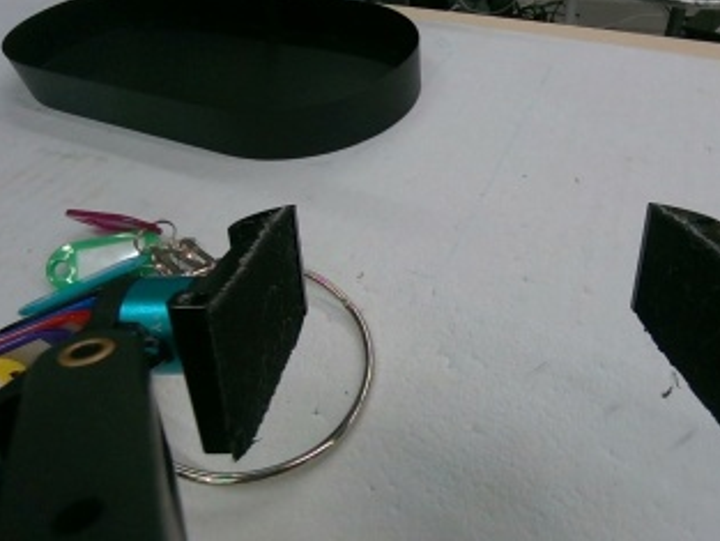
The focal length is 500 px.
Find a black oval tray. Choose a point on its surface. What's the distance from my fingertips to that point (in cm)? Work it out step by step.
Where the fingertips would meet: pixel (469, 293), depth ≈ 11.2 cm
Black oval tray: pixel (265, 74), depth ≈ 34.2 cm
Ahead = object depth - fingertip depth = 34.2 - 11.2 = 23.0 cm
Right of the fingertips ≈ -12.2 cm
Down from the fingertips ≈ -13.6 cm
Distance = sqrt(ahead^2 + right^2 + down^2) = sqrt(23.0^2 + (-12.2)^2 + (-13.6)^2) = 29.4 cm
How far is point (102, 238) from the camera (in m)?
0.217
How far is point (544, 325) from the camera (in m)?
0.187
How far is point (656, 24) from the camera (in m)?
1.901
